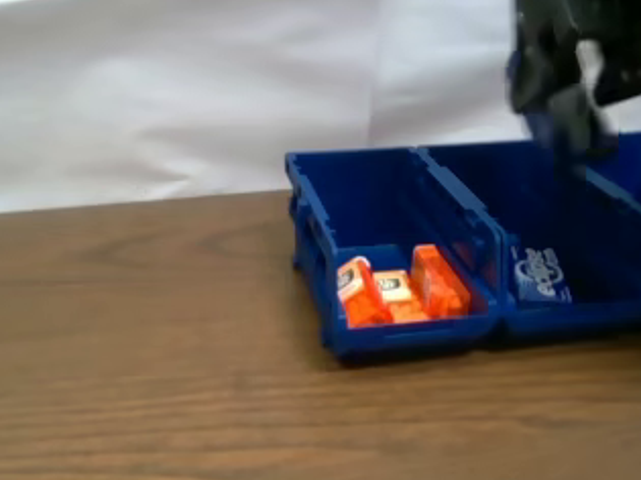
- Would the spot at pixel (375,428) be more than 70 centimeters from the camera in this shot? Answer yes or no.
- no
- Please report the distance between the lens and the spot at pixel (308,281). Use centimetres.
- 44.8 centimeters
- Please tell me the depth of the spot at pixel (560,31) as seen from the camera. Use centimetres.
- 31.2 centimeters
